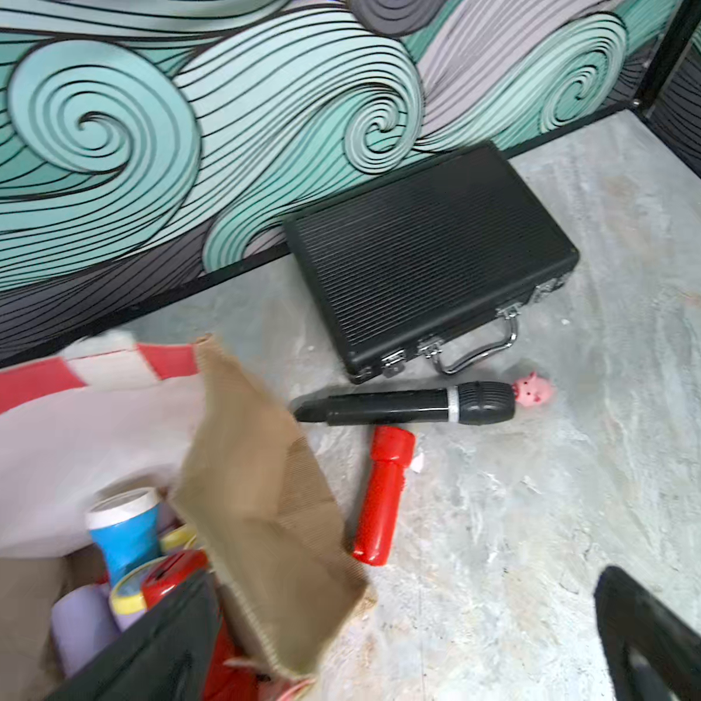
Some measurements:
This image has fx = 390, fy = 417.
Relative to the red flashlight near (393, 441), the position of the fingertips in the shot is lower.
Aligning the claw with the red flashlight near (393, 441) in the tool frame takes 1 cm left and 16 cm down.
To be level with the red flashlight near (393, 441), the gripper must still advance 25 cm.
